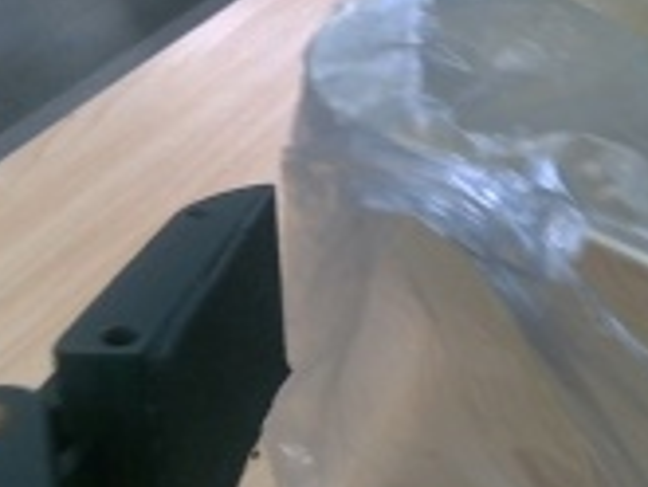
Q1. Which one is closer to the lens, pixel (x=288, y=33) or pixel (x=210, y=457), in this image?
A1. Pixel (x=210, y=457)

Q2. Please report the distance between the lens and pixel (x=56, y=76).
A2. ~69.0 in

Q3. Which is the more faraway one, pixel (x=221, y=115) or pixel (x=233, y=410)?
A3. Pixel (x=221, y=115)

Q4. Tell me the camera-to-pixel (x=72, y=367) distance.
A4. ~2.8 in

